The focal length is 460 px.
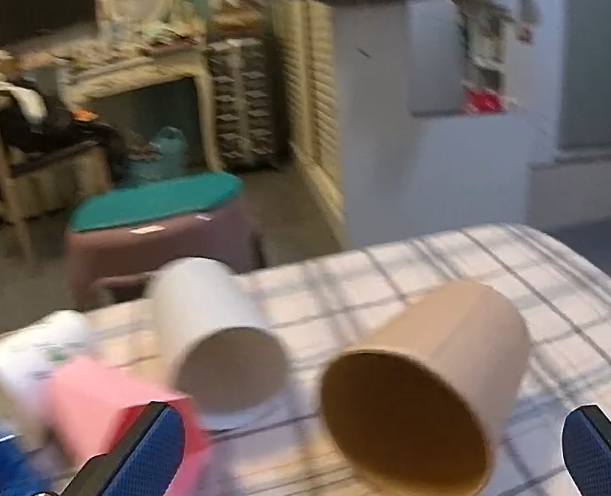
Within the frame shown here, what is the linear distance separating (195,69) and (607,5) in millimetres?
1810

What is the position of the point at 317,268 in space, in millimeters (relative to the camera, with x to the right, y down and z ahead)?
(11, 18, 405)

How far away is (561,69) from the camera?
125.6cm

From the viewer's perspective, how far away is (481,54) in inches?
59.19

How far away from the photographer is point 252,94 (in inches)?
87.35

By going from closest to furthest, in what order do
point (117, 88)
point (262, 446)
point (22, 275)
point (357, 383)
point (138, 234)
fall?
point (357, 383) < point (262, 446) < point (138, 234) < point (22, 275) < point (117, 88)

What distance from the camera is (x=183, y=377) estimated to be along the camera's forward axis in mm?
230

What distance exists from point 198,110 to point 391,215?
1.458m

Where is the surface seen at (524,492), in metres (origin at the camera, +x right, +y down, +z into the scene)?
(0.104, 0.120, 0.184)

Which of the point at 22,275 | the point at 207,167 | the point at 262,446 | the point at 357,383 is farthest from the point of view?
the point at 207,167

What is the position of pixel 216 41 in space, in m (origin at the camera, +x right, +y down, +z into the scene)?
(-0.473, -1.032, 2.126)

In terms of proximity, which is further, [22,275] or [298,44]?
[298,44]

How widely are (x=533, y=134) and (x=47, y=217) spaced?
7.705ft

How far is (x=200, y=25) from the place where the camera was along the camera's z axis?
2259mm

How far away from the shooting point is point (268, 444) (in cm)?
24.1

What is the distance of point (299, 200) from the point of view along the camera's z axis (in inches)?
78.88

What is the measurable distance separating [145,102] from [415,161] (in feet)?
5.538

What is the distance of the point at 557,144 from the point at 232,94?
4.966 ft

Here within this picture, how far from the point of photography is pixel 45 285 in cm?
158.7

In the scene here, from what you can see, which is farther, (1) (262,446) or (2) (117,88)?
(2) (117,88)

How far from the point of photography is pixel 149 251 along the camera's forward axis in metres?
0.693

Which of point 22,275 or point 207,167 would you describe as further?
point 207,167

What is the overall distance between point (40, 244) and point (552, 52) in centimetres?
225.0
